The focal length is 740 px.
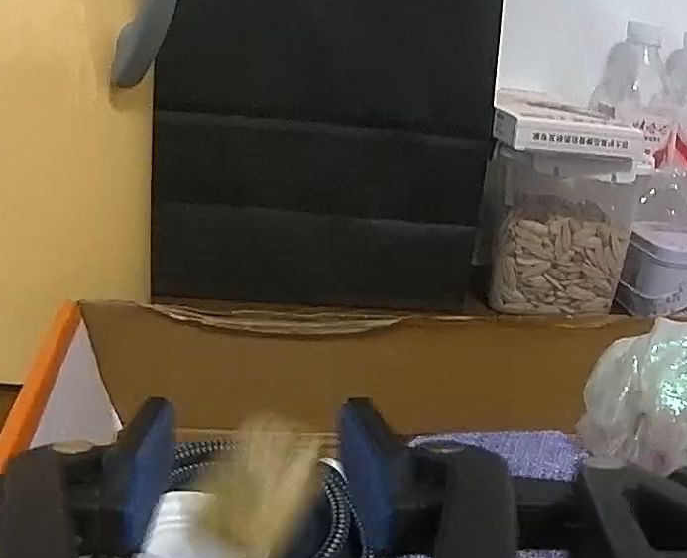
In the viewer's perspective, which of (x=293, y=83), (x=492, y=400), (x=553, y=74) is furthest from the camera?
(x=553, y=74)

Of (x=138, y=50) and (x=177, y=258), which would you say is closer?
(x=138, y=50)

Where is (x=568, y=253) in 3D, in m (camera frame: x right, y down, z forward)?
(0.163, -0.017, 0.518)

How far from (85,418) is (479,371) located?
7.10 inches

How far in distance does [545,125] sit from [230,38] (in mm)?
213

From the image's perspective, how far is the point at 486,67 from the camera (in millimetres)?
477

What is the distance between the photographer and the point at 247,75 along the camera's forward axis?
1.559ft

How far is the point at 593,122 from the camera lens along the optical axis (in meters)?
0.47

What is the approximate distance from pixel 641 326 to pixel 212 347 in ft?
0.70

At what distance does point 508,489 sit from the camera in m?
0.09

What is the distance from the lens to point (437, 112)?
0.49 metres

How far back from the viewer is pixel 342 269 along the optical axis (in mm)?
517

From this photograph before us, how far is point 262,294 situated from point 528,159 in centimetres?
20.7

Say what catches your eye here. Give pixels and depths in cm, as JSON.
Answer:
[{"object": "white round lid", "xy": [183, 552], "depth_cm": 18.6}, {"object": "yellow thermos jug", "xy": [35, 124], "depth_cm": 32.6}, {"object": "black paper bag", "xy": [332, 45], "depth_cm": 47.2}, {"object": "open orange-edged cardboard box", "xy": [32, 398], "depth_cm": 22.7}]

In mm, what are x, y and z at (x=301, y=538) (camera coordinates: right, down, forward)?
(-11, 80, 219)

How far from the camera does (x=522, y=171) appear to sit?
1.635 ft

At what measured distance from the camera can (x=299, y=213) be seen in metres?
0.50
